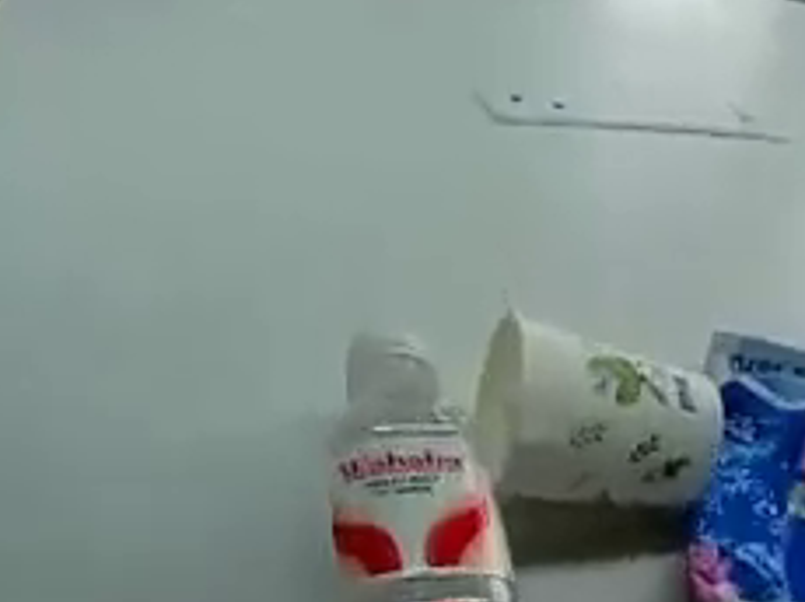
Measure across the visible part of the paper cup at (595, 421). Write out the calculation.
Actual size: about 5.3 cm
Endpoints: (571, 498), (618, 351)
Apparent size = sqrt((618 - 571)^2 + (498 - 351)^2) = 154 px
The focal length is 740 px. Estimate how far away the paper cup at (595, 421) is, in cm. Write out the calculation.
Depth = focal length * actual size / apparent size = 740 * 5.3 / 154 = 25.5 cm
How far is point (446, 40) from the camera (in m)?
0.619
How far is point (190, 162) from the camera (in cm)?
40.5
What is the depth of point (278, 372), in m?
0.302
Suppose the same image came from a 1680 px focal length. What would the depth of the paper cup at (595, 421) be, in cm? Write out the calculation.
Depth = focal length * actual size / apparent size = 1680 * 5.3 / 154 = 57.8 cm
